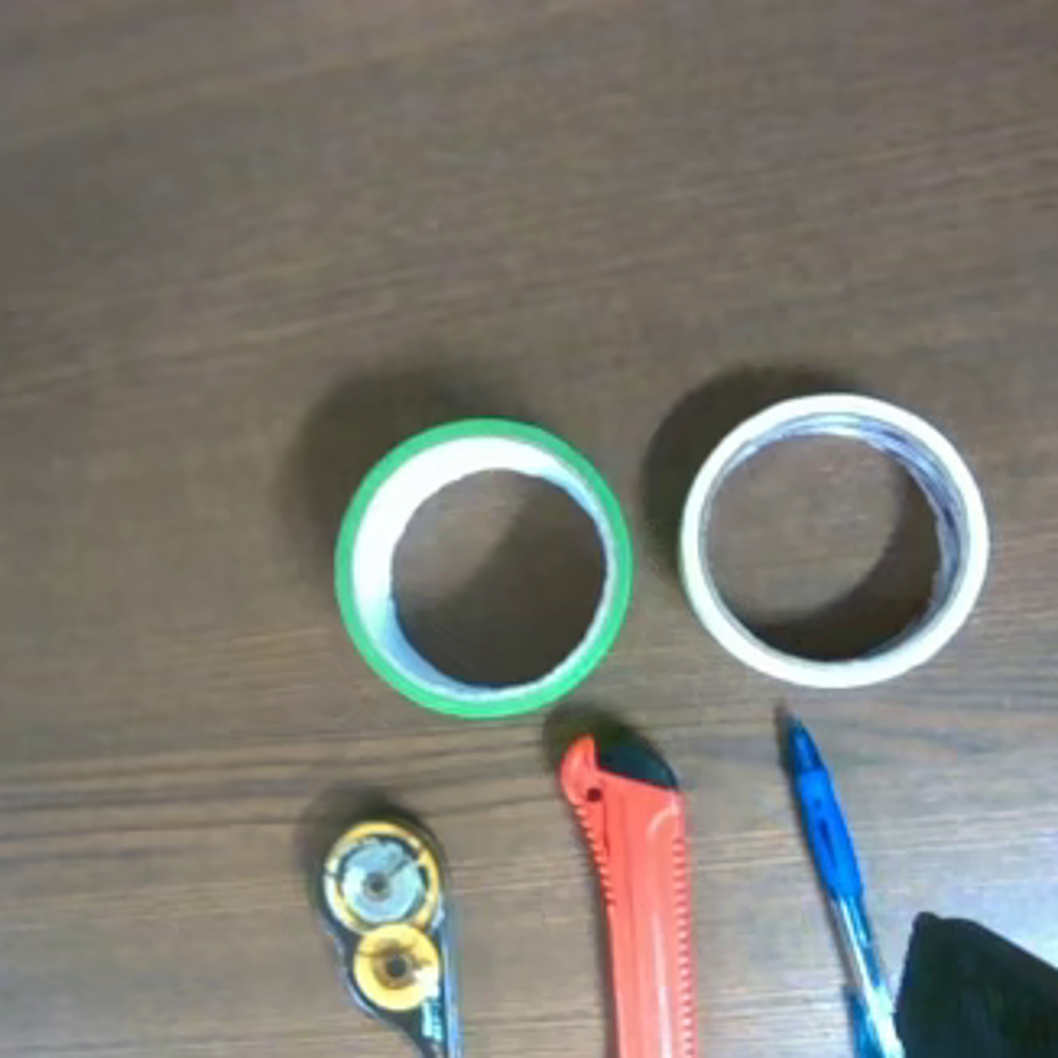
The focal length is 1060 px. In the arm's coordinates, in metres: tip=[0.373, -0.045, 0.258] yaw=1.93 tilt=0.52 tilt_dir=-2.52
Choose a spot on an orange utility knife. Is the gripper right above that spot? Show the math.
Orange utility knife: pixel (621, 790)
Going straight down, the gripper lands at: (551, 741)
Offset right in the image ≈ 0.023 m
Offset up in the image ≈ -0.014 m
Image right, in the arm's axes = (cos(yaw), sin(yaw)) = (cos(1.93), sin(1.93)) = (-0.352, 0.936)
Image up, in the arm's axes = (-sin(yaw), cos(yaw)) = (-0.936, -0.352)
Move = offset right × image right + offset up × image up = 0.023 × (-0.352, 0.936) + (-0.014) × (-0.936, -0.352) = (0.005, 0.026) m
New position = tip + move = (0.373, -0.045) + (0.005, 0.026) = (0.378, -0.019) m
Length of the move = √(0.005² + 0.026²) = 0.026 m
Lined up (within 0.02 m)? 0.026 ≥ 0.02, so no
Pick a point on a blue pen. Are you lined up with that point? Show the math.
Blue pen: pixel (868, 1020)
Going straight down, the gripper lands at: (551, 741)
Offset right in the image ≈ 0.100 m
Offset up in the image ≈ -0.087 m
Image right, in the arm's axes = (cos(yaw), sin(yaw)) = (cos(1.93), sin(1.93)) = (-0.352, 0.936)
Image up, in the arm's axes = (-sin(yaw), cos(yaw)) = (-0.936, -0.352)
Move = offset right × image right + offset up × image up = 0.100 × (-0.352, 0.936) + (-0.087) × (-0.936, -0.352) = (0.046, 0.124) m
New position = tip + move = (0.373, -0.045) + (0.046, 0.124) = (0.419, 0.079) m
Length of the move = √(0.046² + 0.124²) = 0.132 m
Lined up (within 0.02 m)? 0.132 ≥ 0.02, so no
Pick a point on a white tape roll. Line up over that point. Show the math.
White tape roll: pixel (838, 417)
Going straight down, the gripper lands at: (551, 741)
Offset right in the image ≈ 0.092 m
Offset up in the image ≈ 0.104 m
Image right, in the arm's axes = (cos(yaw), sin(yaw)) = (cos(1.93), sin(1.93)) = (-0.352, 0.936)
Image up, in the arm's axes = (-sin(yaw), cos(yaw)) = (-0.936, -0.352)
Move = offset right × image right + offset up × image up = 0.092 × (-0.352, 0.936) + 0.104 × (-0.936, -0.352) = (-0.130, 0.050) m
New position = tip + move = (0.373, -0.045) + (-0.130, 0.050) = (0.243, 0.005) m
Length of the move = √((-0.130)² + 0.050²) = 0.139 m
Lined up before the move (within 0.02 m)? 0.139 ≥ 0.02, so no
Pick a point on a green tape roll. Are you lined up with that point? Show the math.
Green tape roll: pixel (485, 442)
Going straight down, the gripper lands at: (551, 741)
Offset right in the image ≈ -0.018 m
Offset up in the image ≈ 0.093 m
Image right, in the arm's axes = (cos(yaw), sin(yaw)) = (cos(1.93), sin(1.93)) = (-0.352, 0.936)
Image up, in the arm's axes = (-sin(yaw), cos(yaw)) = (-0.936, -0.352)
Move = offset right × image right + offset up × image up = -0.018 × (-0.352, 0.936) + 0.093 × (-0.936, -0.352) = (-0.081, -0.050) m
New position = tip + move = (0.373, -0.045) + (-0.081, -0.050) = (0.292, -0.095) m
Length of the move = √((-0.081)² + (-0.050)²) = 0.095 m
Lined up (within 0.02 m)? 0.095 ≥ 0.02, so no
